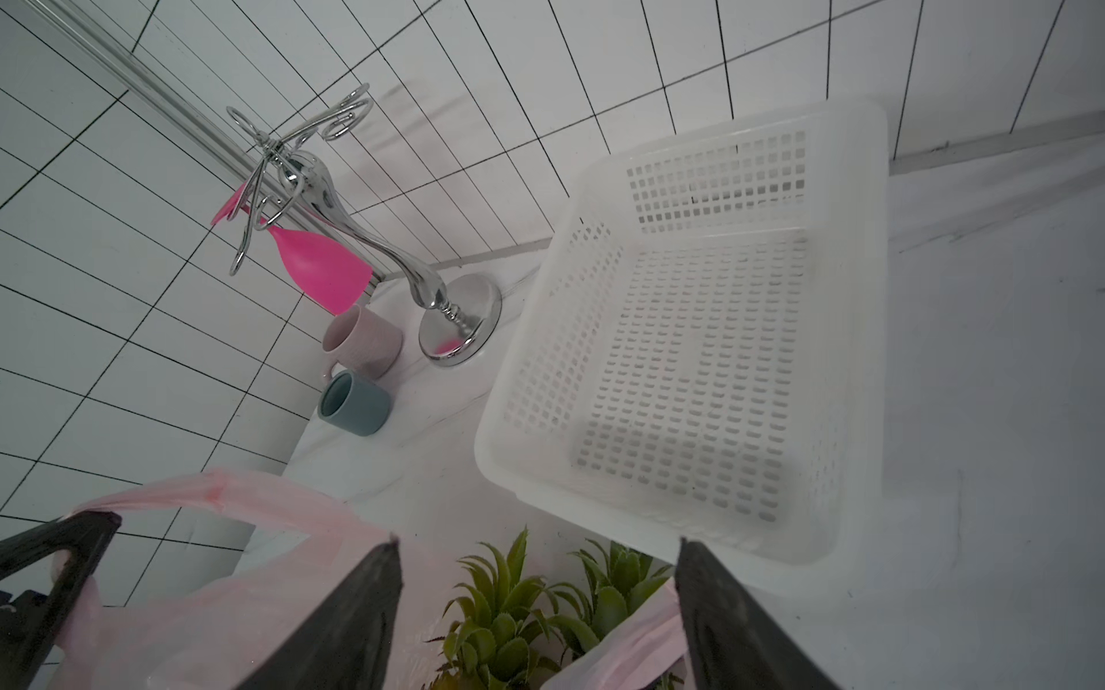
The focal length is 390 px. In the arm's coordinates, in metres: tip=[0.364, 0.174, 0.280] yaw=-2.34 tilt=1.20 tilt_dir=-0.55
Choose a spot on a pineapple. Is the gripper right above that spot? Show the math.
Pineapple: at (489, 655)
Spot straight below the gripper: (716, 639)
Gap right in the picture ≈ -0.140 m
Gap up in the picture ≈ -0.009 m
Picture right, in the arm's axes = (cos(yaw), sin(yaw)) = (cos(-2.34), sin(-2.34)) = (-0.696, -0.718)
Picture up, in the arm's axes = (-sin(yaw), cos(yaw)) = (0.718, -0.696)
Move = gap right * picture right + gap up * picture up = -0.140 * (-0.696, -0.718) + (-0.009) * (0.718, -0.696) = (0.091, 0.107) m
New position = tip + move = (0.364, 0.174) + (0.091, 0.107) = (0.455, 0.281) m
Distance to move = sqrt(0.091^2 + 0.107^2) = 0.140 m
Lined up (within 0.02 m)? 0.140 >= 0.02, so no
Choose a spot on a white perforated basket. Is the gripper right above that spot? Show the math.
White perforated basket: at (685, 410)
Spot straight below the gripper: (716, 639)
Gap right in the picture ≈ 0.017 m, ignoring height (the point only appears left of the landing spot because of the viewpoint)
Gap up in the picture ≈ 0.159 m
Picture right, in the arm's axes = (cos(yaw), sin(yaw)) = (cos(-2.34), sin(-2.34)) = (-0.696, -0.718)
Picture up, in the arm's axes = (-sin(yaw), cos(yaw)) = (0.718, -0.696)
Move = gap right * picture right + gap up * picture up = 0.017 * (-0.696, -0.718) + 0.159 * (0.718, -0.696) = (0.102, -0.123) m
New position = tip + move = (0.364, 0.174) + (0.102, -0.123) = (0.466, 0.051) m
Distance to move = sqrt(0.102^2 + (-0.123)^2) = 0.160 m
Lined up (within 0.02 m)? 0.160 >= 0.02, so no
